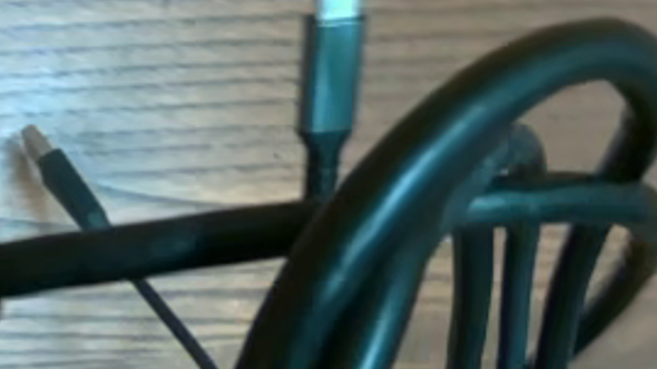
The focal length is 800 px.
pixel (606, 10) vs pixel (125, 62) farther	pixel (606, 10)
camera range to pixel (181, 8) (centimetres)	27.7
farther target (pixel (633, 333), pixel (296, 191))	pixel (633, 333)
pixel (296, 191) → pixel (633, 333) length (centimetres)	18.6
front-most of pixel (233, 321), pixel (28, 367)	pixel (28, 367)
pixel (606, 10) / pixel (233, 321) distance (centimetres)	22.8
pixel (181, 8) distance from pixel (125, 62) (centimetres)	2.9
